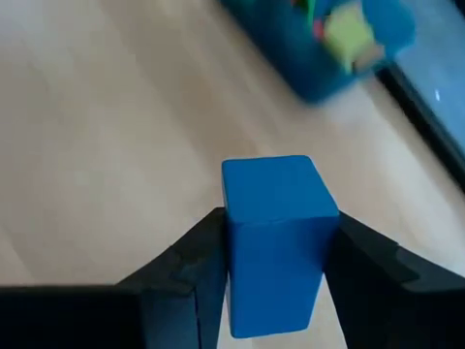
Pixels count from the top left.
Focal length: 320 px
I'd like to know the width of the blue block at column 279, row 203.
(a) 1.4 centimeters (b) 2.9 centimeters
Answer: (b)
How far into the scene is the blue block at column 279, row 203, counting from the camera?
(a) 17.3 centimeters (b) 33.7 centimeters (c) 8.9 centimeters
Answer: (c)
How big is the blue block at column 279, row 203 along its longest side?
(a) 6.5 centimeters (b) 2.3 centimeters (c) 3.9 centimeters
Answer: (a)
